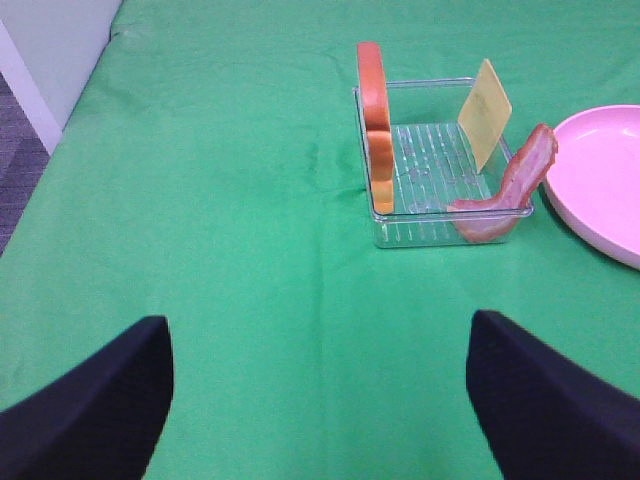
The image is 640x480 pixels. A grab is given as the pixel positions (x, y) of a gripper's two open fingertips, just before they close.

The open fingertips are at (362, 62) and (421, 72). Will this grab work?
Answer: No

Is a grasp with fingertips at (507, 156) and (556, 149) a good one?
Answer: Yes

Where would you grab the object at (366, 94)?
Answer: [[455, 146], [561, 165]]

